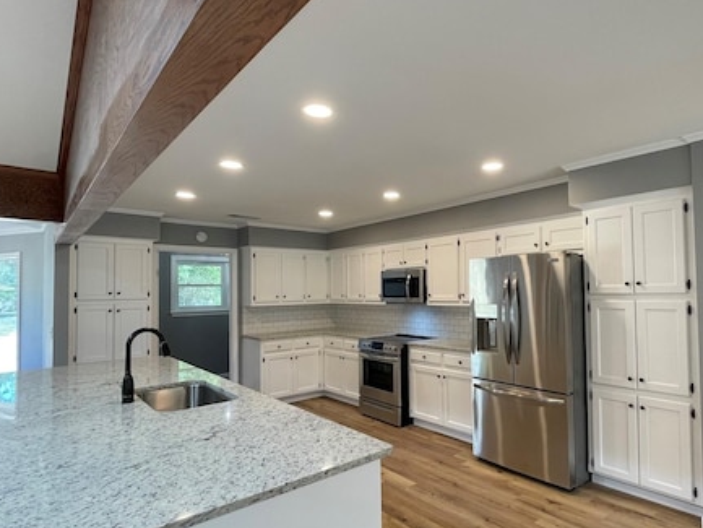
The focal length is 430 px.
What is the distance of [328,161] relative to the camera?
3.25m

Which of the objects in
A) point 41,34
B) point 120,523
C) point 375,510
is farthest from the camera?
point 41,34

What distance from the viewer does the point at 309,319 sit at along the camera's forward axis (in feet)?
22.3

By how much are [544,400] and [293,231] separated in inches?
173

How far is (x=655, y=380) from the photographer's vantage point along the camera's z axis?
102 inches

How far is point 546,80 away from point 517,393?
2.39 meters

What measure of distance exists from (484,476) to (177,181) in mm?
3565

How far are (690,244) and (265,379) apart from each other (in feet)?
15.9

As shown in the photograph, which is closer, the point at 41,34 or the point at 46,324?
the point at 41,34

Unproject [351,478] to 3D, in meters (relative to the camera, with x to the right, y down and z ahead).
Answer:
(0.01, 0.68, 1.35)

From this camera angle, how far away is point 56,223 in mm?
4005

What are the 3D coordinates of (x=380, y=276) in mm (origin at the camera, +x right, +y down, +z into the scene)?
(428, 178, 5587)

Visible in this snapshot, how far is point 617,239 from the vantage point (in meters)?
2.83

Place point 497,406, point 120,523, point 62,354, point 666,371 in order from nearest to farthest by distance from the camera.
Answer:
point 120,523
point 666,371
point 497,406
point 62,354

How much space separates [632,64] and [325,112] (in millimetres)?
1488

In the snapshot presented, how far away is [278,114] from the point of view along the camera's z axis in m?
2.44

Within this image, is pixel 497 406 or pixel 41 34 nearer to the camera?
pixel 41 34

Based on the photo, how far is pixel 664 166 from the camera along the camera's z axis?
2.58 m

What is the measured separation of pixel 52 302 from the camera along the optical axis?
492cm

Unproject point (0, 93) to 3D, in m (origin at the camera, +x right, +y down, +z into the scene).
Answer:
(-1.80, -0.89, 2.61)

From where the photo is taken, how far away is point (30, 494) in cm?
130

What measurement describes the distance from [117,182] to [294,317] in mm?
4535

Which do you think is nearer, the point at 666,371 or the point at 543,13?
the point at 543,13
